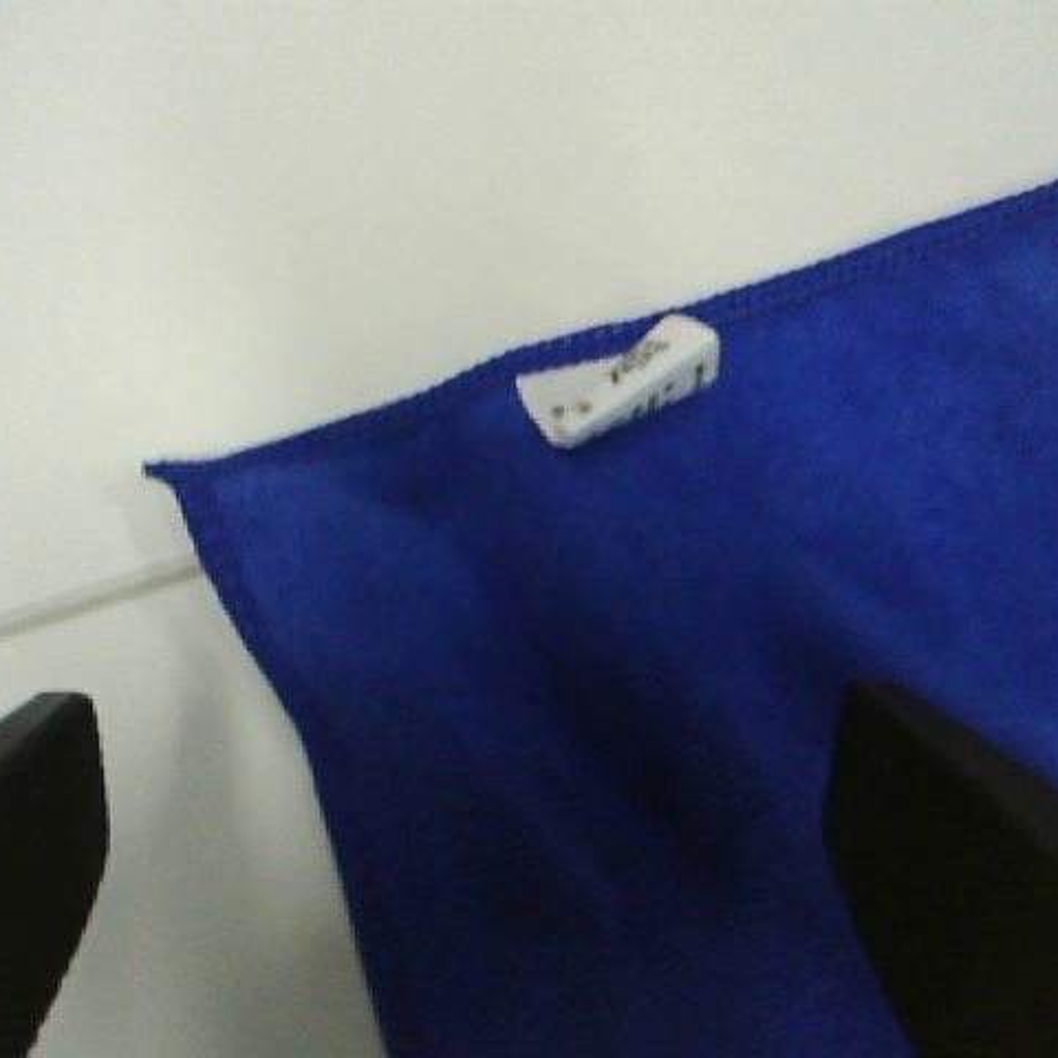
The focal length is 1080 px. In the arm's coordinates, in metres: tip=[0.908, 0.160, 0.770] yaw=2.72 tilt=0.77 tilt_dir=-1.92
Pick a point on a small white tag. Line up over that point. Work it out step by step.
Small white tag: pixel (618, 382)
Where the gripper would land: (475, 809)
Offset right in the picture ≈ 0.023 m
Offset up in the picture ≈ 0.066 m
Picture right, in the arm's axes = (cos(yaw), sin(yaw)) = (cos(2.72), sin(2.72)) = (-0.912, 0.409)
Picture up, in the arm's axes = (-sin(yaw), cos(yaw)) = (-0.409, -0.912)
Move = offset right × picture right + offset up × picture up = 0.023 × (-0.912, 0.409) + 0.066 × (-0.409, -0.912) = (-0.048, -0.051) m
Target = tip + move = (0.908, 0.160) + (-0.048, -0.051) = (0.860, 0.109) m
Length of the move = √((-0.048)² + (-0.051)²) = 0.070 m
Lined up before the move (within 0.02 m)? 0.070 ≥ 0.02, so no
